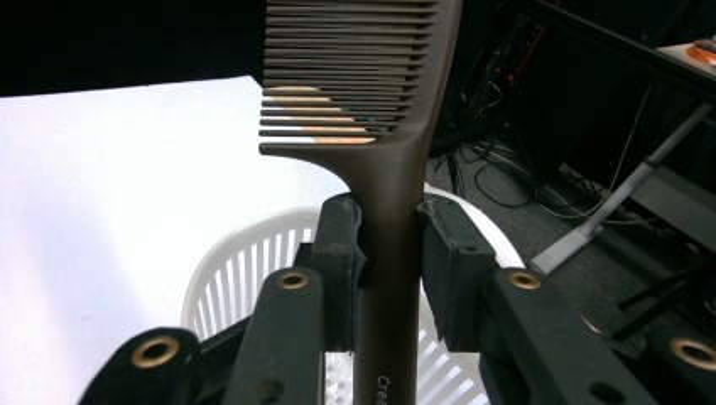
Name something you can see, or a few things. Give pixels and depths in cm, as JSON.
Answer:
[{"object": "basket", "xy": [245, 262], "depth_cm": 17.4}, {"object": "dark brown comb", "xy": [384, 125], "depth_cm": 8.4}]

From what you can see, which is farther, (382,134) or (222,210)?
(222,210)

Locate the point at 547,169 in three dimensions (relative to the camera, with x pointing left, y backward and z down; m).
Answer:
(-0.739, -1.418, -0.125)

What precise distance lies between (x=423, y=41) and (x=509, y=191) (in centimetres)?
161.4

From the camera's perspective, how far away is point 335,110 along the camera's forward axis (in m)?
0.09

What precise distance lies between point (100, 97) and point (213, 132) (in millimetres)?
116

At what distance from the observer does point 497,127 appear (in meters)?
1.78

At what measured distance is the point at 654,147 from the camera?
120.7cm

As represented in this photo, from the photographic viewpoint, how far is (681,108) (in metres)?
1.20

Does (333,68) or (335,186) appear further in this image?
(335,186)

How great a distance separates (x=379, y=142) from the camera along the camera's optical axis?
83mm

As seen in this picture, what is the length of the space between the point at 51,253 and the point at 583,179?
73.12 inches

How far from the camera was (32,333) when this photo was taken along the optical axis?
0.648 ft

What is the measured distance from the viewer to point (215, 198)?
0.30 meters

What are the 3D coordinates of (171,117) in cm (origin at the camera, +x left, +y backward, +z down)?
(18.5, -36.3, -8.4)

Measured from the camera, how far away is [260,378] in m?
0.05

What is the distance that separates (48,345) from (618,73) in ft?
4.80

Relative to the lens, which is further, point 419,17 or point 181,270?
point 181,270
